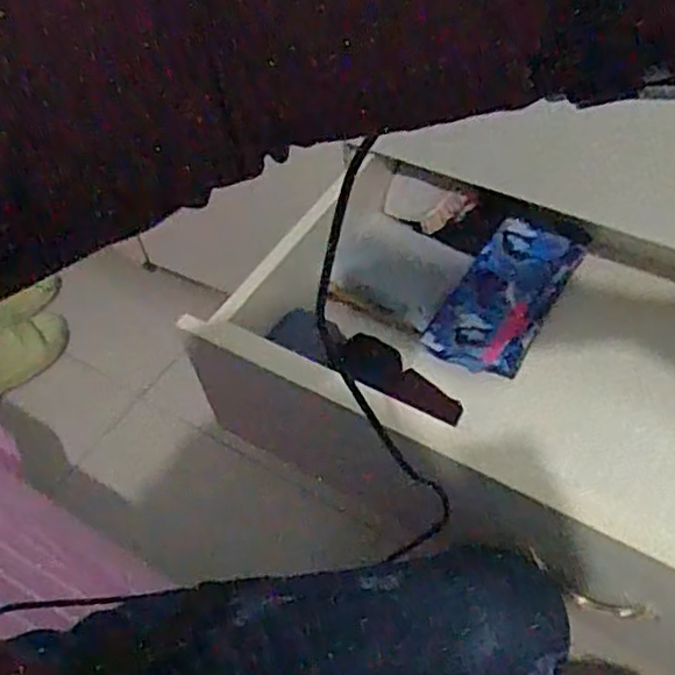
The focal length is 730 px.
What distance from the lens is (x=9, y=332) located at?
52.58 inches

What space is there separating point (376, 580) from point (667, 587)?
1.829 ft

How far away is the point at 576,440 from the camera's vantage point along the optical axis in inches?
31.72

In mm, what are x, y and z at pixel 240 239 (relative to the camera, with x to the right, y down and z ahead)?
(-187, -189, 1412)

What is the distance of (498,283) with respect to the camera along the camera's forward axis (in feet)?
2.91

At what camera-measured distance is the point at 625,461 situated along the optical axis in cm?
78.8

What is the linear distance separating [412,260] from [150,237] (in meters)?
0.65

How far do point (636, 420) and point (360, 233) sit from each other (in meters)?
0.40

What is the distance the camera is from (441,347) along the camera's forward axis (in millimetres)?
855

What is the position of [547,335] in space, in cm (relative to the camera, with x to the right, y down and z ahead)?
(24.7, -0.2, 86.2)

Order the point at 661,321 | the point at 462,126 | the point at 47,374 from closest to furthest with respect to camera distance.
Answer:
the point at 462,126, the point at 661,321, the point at 47,374

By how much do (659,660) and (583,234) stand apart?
55.4 centimetres

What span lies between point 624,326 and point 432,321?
23.1 cm

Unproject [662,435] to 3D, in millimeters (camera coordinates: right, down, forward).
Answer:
(355, 107, 800)

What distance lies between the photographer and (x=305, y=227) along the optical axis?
2.741ft

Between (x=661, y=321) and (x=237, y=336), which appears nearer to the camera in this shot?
(x=237, y=336)

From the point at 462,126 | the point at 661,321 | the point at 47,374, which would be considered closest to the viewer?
the point at 462,126

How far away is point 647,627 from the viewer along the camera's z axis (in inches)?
37.44

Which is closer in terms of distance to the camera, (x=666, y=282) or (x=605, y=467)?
(x=605, y=467)

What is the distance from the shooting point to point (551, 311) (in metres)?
0.87

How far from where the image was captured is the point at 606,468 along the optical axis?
2.575ft

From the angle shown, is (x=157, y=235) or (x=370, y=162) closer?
(x=370, y=162)

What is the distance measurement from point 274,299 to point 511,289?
31.3cm
